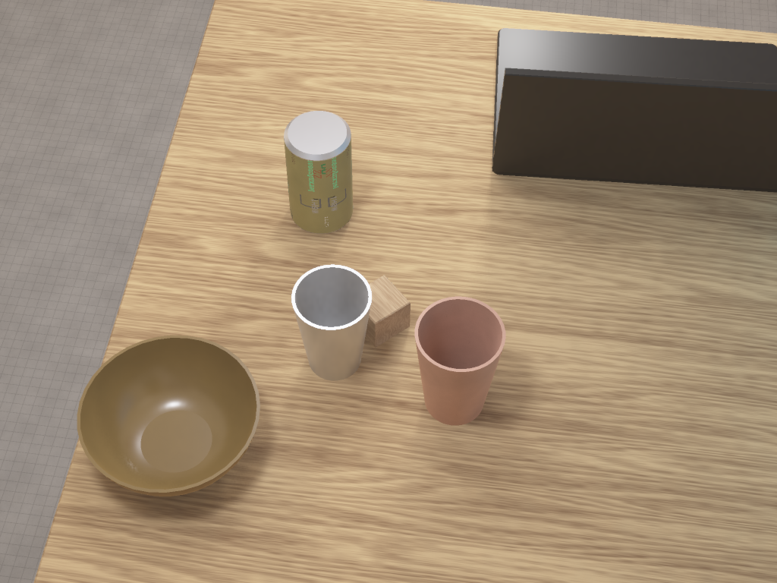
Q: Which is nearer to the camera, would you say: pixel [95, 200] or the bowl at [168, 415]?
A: The bowl at [168, 415]
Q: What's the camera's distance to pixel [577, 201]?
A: About 1.4 metres
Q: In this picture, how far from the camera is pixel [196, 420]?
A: About 1.2 metres
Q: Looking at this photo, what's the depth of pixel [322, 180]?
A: About 1.3 metres
